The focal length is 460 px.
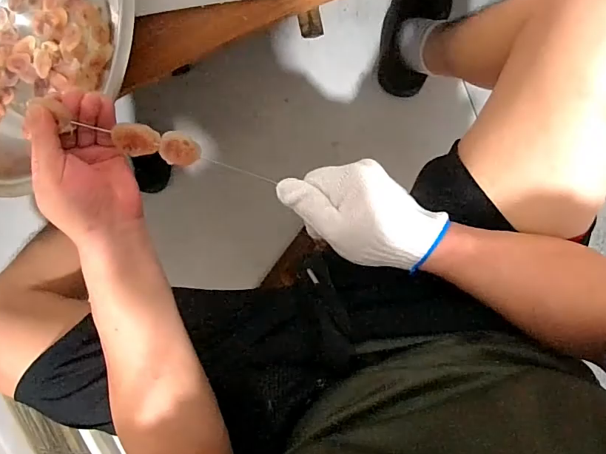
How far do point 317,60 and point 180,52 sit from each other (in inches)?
12.95

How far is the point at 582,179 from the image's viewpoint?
33.4 cm

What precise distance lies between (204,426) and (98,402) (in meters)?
0.139

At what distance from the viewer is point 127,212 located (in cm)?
32.5

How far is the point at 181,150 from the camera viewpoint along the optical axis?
1.120 feet

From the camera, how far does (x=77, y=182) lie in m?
0.295

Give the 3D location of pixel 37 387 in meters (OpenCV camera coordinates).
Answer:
(-0.269, 0.165, 0.379)

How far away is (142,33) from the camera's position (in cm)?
46.5

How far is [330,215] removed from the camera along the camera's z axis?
0.370m

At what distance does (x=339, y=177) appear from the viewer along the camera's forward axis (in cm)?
37.3

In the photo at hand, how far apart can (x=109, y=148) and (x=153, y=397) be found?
196 millimetres

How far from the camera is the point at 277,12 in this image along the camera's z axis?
17.81 inches

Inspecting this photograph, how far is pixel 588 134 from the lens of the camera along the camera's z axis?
31.5 cm

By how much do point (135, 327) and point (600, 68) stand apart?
1.354 feet

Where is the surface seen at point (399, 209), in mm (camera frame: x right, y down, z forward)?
(79, -14, 370)

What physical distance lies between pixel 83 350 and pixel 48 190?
0.616ft

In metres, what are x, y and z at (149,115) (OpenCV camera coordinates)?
(-0.292, -0.199, 0.800)
